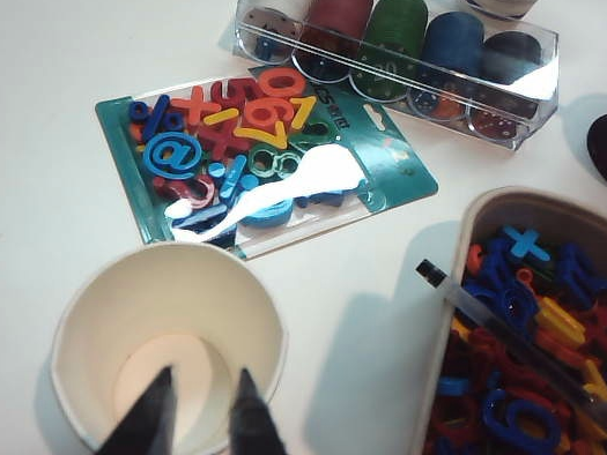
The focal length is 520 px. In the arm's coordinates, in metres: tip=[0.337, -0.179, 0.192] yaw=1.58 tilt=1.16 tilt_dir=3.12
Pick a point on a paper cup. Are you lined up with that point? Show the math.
Paper cup: at (86, 299)
Going straight down, the gripper lands: below the picture
Error right in the picture ≈ -0.045 m
Error up in the picture ≈ 0.048 m
Picture right, in the arm's axes = (cos(yaw), sin(yaw)) = (cos(1.58), sin(1.58)) = (-0.009, 1.000)
Picture up, in the arm's axes = (-sin(yaw), cos(yaw)) = (-1.000, -0.009)
Move = error right × picture right + error up × picture up = -0.045 × (-0.009, 1.000) + 0.048 × (-1.000, -0.009) = (-0.048, -0.045) m
Target = tip + move = (0.337, -0.179) + (-0.048, -0.045) = (0.289, -0.224) m
Distance to move = √((-0.048)² + (-0.045)²) = 0.066 m
Lined up (within 0.02 m)? 0.066 ≥ 0.02, so no
